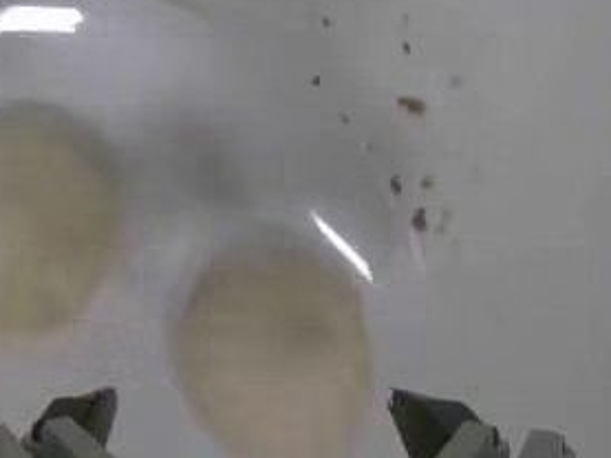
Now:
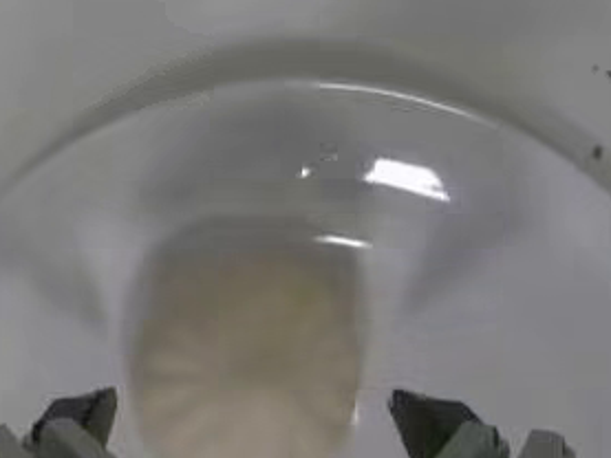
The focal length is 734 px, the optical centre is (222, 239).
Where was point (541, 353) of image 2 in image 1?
[273, 234]
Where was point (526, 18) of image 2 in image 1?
out of view
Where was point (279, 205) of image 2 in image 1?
[41, 93]
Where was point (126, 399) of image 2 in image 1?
out of view
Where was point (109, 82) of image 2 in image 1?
out of view
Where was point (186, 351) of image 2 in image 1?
out of view
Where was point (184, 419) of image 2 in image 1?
out of view
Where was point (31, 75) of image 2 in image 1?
out of view
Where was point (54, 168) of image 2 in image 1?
out of view
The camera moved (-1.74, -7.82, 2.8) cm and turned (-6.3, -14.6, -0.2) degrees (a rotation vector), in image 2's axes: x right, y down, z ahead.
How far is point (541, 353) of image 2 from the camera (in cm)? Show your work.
In image 1: (273, 234)
Lens distortion: small
Without the rotation = (273, 234) rotated by (6.3, 14.6, 0.2) degrees = (470, 151)
Disparity in y = 151 − 353 = -202 px
Pixels from centre = 151 − 239 = -88 px
Depth = (focal length × move down − pixels from centre × move ahead) ÷ disparity = (734 × (-7.82) − (-88) × 2.8) ÷ (-202) = (-5739.88 − (-246.4)) ÷ (-202) = -5493.48 ÷ (-202) = 27.2 cm
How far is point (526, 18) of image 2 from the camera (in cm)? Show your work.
In image 1: out of view, so can't triangulate
Depth by eye ≈ 28.6 cm
